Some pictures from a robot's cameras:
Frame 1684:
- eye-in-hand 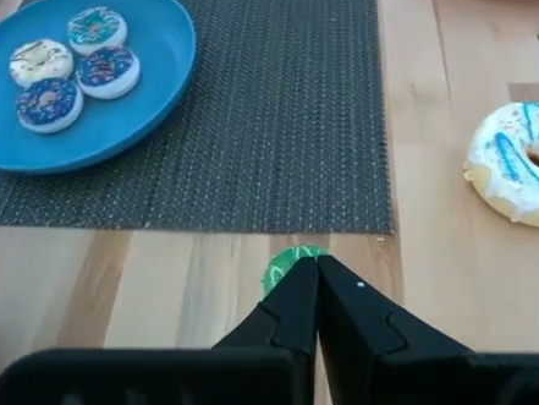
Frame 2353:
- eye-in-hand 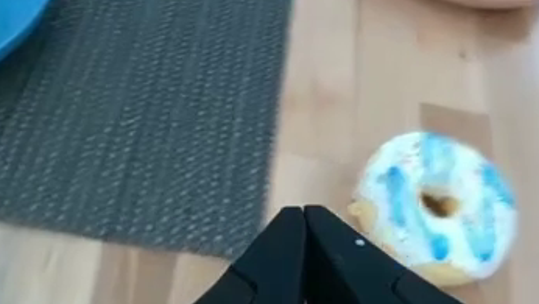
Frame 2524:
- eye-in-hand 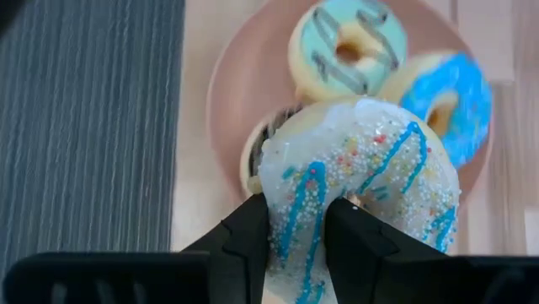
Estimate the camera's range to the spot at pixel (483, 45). About 8.1 in
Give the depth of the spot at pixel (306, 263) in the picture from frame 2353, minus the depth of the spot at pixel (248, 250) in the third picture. 0.8 in
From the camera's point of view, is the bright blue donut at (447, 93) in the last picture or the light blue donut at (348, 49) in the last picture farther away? The light blue donut
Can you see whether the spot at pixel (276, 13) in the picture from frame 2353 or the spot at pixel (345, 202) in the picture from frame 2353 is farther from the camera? The spot at pixel (276, 13) in the picture from frame 2353
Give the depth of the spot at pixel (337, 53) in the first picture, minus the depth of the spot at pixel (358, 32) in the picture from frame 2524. 5.6 in
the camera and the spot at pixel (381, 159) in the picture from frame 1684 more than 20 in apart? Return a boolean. False
